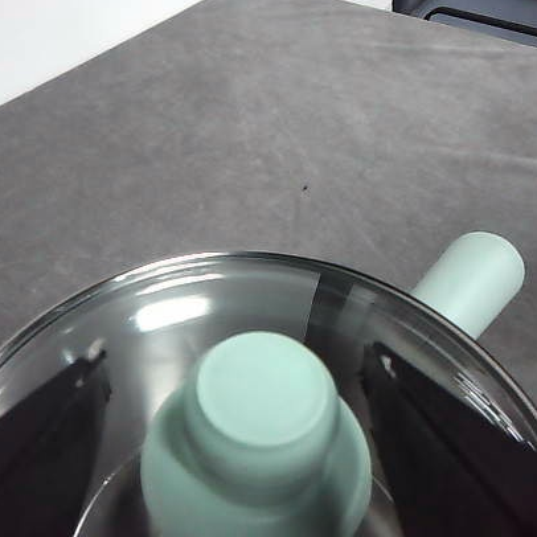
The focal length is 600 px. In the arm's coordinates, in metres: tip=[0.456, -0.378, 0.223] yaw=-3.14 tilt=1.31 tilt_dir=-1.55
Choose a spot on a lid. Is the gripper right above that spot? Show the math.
Lid: at (201, 339)
Spot straight below the gripper: (240, 364)
Offset right in the image: about -0.016 m
Offset up in the image: about 0.058 m
Image right, in the arm's axes = (cos(yaw), sin(yaw)) = (cos(-3.14), sin(-3.14)) = (-1.000, -0.002)
Image up, in the arm's axes = (-sin(yaw), cos(yaw)) = (0.002, -1.000)
Move = offset right * image right + offset up * image up = -0.016 * (-1.000, -0.002) + 0.058 * (0.002, -1.000) = (0.016, -0.058) m
New position = tip + move = (0.456, -0.378) + (0.016, -0.058) = (0.472, -0.436) m
Length of the move = sqrt(0.016^2 + (-0.058)^2) = 0.060 m
Lined up (within 0.02 m)? 0.060 >= 0.02, so no
